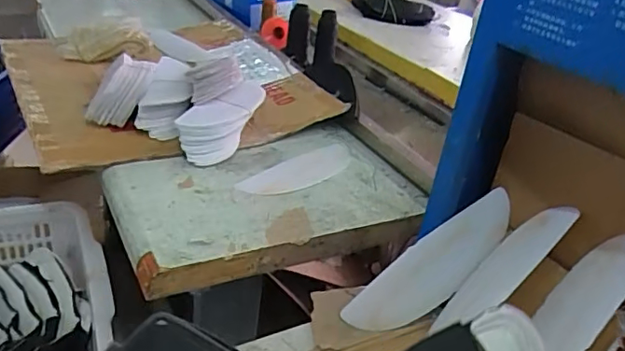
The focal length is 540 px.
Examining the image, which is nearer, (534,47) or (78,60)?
(534,47)

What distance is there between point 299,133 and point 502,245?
1.341 feet

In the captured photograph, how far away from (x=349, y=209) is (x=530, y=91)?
28.6 cm

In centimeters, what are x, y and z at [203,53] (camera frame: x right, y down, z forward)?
(-23.1, -25.9, 115.8)

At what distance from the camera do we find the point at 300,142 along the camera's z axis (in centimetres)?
87.5

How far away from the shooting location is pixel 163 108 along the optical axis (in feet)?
2.66

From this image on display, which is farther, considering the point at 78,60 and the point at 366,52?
the point at 366,52

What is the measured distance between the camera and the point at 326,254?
0.69 m

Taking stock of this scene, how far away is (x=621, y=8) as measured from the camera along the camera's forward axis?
388 millimetres

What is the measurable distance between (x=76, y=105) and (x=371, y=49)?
613 millimetres

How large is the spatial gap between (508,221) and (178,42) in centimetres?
88.9

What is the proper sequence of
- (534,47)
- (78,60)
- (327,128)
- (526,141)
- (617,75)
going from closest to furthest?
(617,75) → (534,47) → (526,141) → (327,128) → (78,60)

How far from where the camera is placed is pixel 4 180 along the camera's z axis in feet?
4.73

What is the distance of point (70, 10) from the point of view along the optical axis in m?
1.33

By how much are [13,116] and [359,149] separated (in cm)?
88.9

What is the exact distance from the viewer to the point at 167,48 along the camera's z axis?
1223 millimetres

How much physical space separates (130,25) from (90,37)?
92 millimetres

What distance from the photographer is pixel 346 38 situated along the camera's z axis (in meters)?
1.20

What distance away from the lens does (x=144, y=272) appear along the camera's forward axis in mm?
592

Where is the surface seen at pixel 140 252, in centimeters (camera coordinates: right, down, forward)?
(-19.2, 8.6, 60.8)

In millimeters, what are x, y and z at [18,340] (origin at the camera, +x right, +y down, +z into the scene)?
(-391, 219, 723)

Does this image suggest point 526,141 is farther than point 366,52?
No

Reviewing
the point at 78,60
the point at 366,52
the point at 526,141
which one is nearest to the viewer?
the point at 526,141
